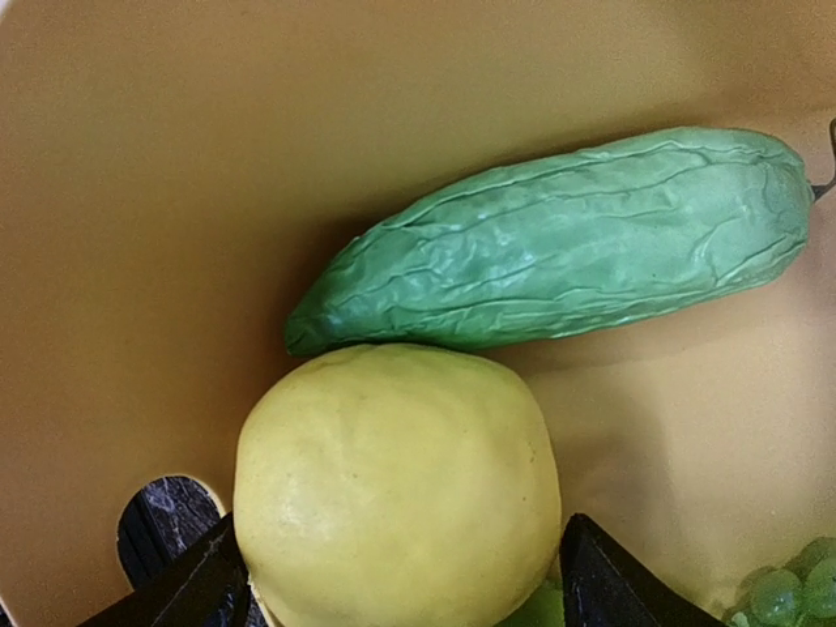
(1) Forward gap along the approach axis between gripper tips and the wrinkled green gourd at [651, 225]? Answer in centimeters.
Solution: 1.2 centimeters
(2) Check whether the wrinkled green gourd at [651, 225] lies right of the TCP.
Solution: yes
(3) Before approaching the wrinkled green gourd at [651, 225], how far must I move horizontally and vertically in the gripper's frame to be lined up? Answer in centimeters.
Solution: right by 4.5 centimeters / up by 7.0 centimeters
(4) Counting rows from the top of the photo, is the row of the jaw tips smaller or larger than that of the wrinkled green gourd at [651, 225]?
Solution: larger
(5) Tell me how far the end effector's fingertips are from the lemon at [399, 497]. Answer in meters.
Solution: 0.032 meters
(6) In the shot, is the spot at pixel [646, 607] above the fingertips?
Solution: no
